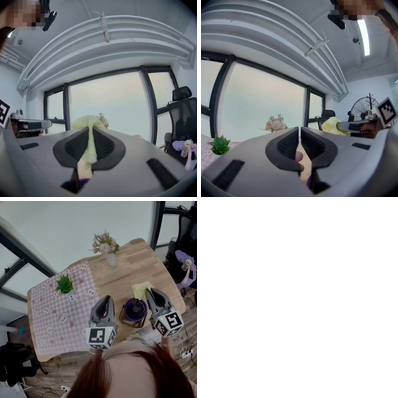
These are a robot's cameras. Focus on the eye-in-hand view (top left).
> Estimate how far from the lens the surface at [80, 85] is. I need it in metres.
1.242m.
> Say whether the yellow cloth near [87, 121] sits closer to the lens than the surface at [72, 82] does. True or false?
True.
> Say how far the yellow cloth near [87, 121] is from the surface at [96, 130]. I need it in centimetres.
3.5cm.
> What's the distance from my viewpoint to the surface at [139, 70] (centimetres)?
100.4cm.
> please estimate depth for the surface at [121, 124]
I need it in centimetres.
95.7cm.
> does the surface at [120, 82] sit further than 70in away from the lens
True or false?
False.
